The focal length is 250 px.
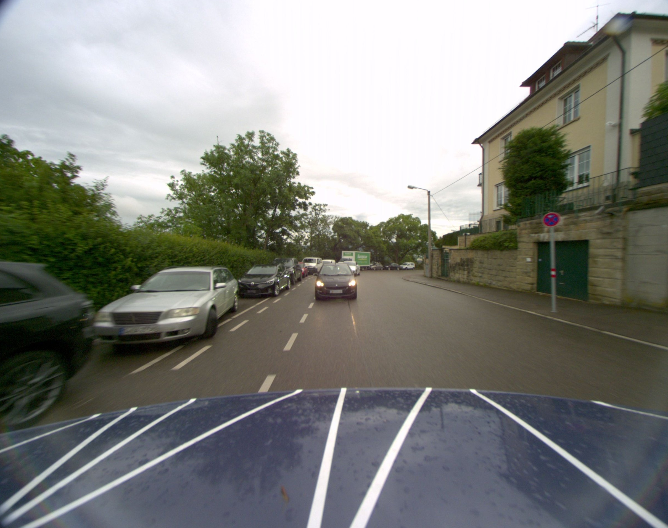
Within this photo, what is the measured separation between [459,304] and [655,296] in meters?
4.90

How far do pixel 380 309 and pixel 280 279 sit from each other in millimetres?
5604

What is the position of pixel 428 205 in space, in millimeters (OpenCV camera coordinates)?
(8668, -5350, 22456)

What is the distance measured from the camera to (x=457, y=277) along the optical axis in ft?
56.7

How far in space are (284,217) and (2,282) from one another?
967 inches

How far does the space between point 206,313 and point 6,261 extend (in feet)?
14.4

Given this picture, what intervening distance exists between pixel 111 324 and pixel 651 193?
12.8 meters

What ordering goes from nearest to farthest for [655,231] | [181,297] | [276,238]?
[181,297] → [655,231] → [276,238]

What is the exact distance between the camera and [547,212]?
1103 centimetres

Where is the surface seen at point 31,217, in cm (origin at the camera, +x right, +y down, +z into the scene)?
(-722, -112, 633)

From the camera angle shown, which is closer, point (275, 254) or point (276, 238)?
point (275, 254)

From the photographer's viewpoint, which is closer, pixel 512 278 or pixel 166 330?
pixel 166 330

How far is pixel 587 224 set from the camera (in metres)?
8.03

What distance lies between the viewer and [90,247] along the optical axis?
7.19 metres

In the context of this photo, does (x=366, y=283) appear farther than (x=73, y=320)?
Yes

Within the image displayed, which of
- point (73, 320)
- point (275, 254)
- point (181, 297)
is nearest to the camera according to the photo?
point (73, 320)

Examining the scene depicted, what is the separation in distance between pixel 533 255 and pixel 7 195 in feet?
58.2

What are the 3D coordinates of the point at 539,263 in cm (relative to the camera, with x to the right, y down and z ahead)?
(875, -4, 1034)

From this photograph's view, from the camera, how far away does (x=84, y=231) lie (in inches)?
285

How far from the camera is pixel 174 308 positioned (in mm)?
4828

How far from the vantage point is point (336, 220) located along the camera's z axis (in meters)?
48.5

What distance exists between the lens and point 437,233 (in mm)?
61853

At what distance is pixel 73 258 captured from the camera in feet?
22.4
